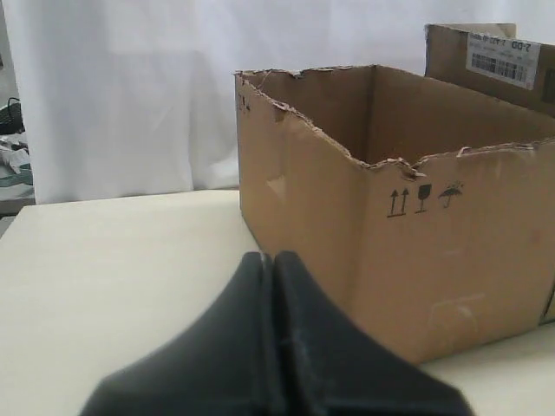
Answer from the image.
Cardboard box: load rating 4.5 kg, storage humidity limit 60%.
[request] which one closer to camera, the cardboard box seen at (x=434, y=260) or the spot at pixel (x=349, y=341)?
[reply] spot at pixel (x=349, y=341)
[request] What's the distance from my viewpoint to the spot at pixel (x=465, y=16)? Measure in cm. Leave out the unit.
[reply] 63
[request] I need to know if the spot at pixel (x=408, y=188) is closer than 20 centimeters to the camera.
[reply] no
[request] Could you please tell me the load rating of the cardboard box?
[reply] 4.5 kg
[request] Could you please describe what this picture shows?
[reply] A large, open brown container with roughly cut edges stands on a pale tabletop in front of a white sheet, with dark, blurry gripper fingers at the bottom of the view.
[request] Give me the range from the camera to the spot at pixel (x=525, y=402). Measure in cm. Leave out the unit.
[reply] 33
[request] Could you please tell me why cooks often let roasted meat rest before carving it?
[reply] Resting helps the meat hold on to its juices when it is carved.
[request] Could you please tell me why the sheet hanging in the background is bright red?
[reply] The sheet in the background is actually white, not red.
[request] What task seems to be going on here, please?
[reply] Possibly reaching into an open box
